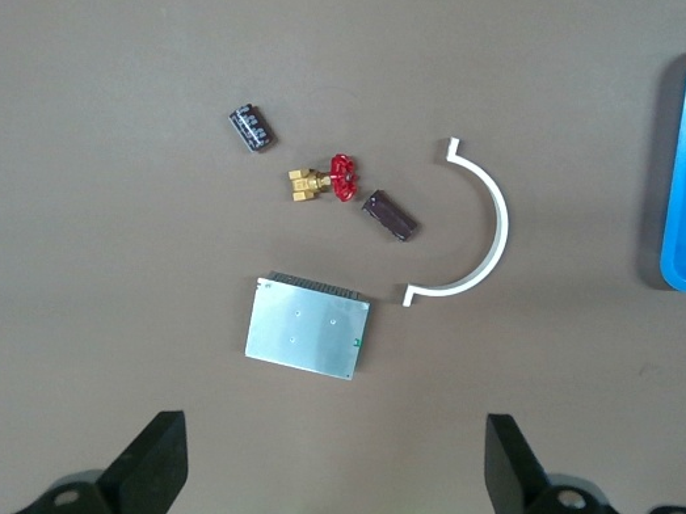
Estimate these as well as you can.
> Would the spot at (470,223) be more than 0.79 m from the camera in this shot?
No
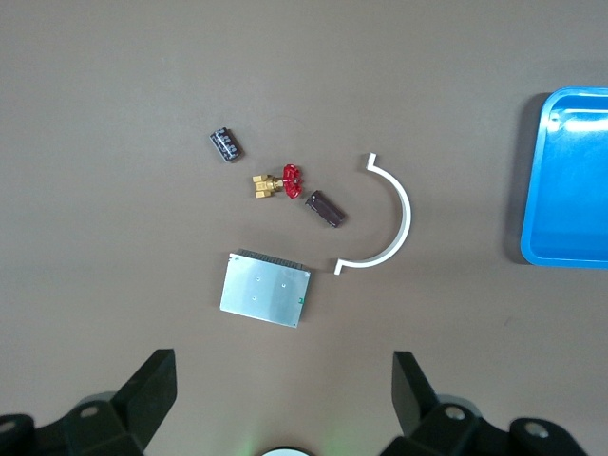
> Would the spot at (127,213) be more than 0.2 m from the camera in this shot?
Yes
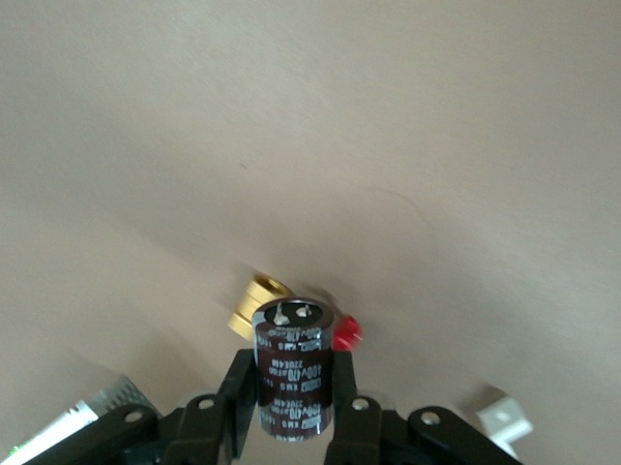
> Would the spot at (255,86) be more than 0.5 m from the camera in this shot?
No
